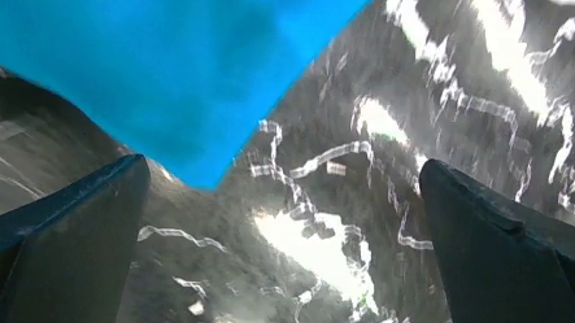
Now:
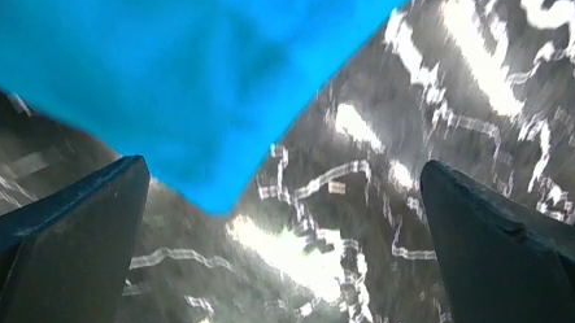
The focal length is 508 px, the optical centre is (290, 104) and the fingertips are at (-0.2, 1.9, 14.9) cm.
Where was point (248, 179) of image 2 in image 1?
[235, 155]
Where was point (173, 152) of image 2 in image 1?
[158, 125]
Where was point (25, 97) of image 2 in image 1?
out of view
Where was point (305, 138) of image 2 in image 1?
[300, 114]
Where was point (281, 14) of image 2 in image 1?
out of view
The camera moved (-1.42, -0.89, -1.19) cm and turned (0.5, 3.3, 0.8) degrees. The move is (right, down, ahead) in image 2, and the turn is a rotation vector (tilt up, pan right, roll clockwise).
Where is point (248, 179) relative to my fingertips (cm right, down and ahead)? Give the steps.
Match in image 1: (235, 155)
Lens distortion: small
With the camera's turn undone = (235, 155) rotated by (-0.5, -3.3, -0.8) degrees = (206, 161)
Disparity in x = 206 - 248 = -42 px
Pixels from centre = 206 - 290 = -84 px
Depth = (focal length · move right - pixels from centre · move ahead) / disparity = (508 · (-1.42) - (-84) · (-1.19)) / (-42) = (-721.36 - 99.96) / (-42) = -821.32 / (-42) = 19.6 cm
Right of the camera = (x - centre x) · depth / focal length = (248 - 290) · 19.6 / 508 = -1.6 cm
Down from the camera = (y - centre y) · depth / focal length = (179 - 104) · 19.6 / 508 = 2.9 cm
Offset = (right, down, depth) - fingertips = (-1.6, 2.9, 19.6) - (-0.2, 1.9, 14.9) = (-1.4, 1.0, 4.7) cm
Between the fingers? no
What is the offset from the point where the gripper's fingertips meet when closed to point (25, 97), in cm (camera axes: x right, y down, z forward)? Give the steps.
Match in image 1: out of view, so can't triangulate
Estimated depth ≈ 14.8 cm
Right of the camera = (x - centre x) · depth / focal length = (25 - 290) · 14.8 / 508 = -7.7 cm
Down from the camera = (y - centre y) · depth / focal length = (97 - 104) · 14.8 / 508 = -0.2 cm
Offset = (right, down, depth) - fingertips = (-7.7, -0.2, 14.8) - (-0.2, 1.9, 14.9) = (-7.5, -2.1, -0.1) cm
Between the fingers? no
